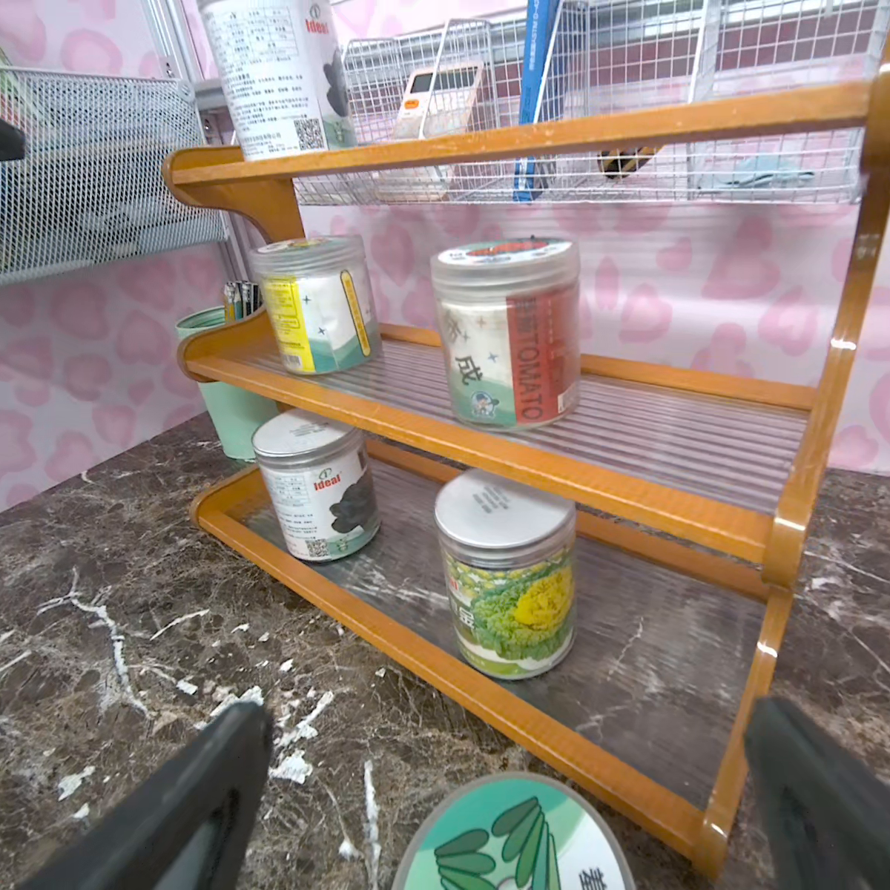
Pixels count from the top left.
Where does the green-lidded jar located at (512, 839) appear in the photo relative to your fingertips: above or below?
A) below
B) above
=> A
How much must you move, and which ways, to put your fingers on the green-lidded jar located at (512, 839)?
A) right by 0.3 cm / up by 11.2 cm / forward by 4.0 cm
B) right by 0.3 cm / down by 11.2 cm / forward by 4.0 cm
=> B
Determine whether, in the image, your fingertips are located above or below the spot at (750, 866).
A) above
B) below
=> A
